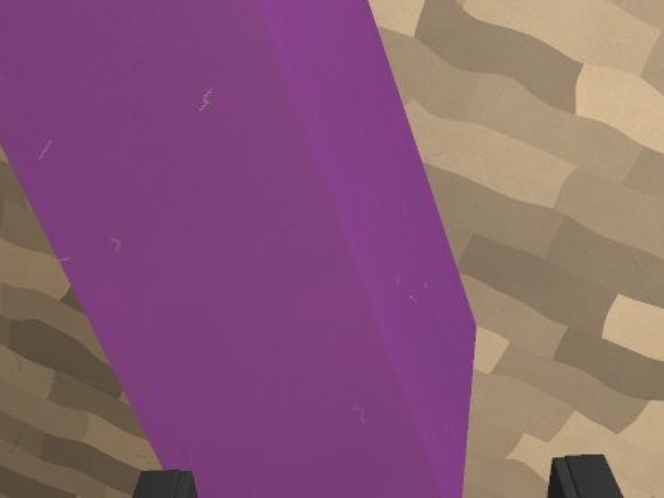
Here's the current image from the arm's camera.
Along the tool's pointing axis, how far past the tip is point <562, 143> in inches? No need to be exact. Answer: about 4 inches
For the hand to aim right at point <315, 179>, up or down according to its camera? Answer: up
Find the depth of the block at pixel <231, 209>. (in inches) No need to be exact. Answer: about 5 inches
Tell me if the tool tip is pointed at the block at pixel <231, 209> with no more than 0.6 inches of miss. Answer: no
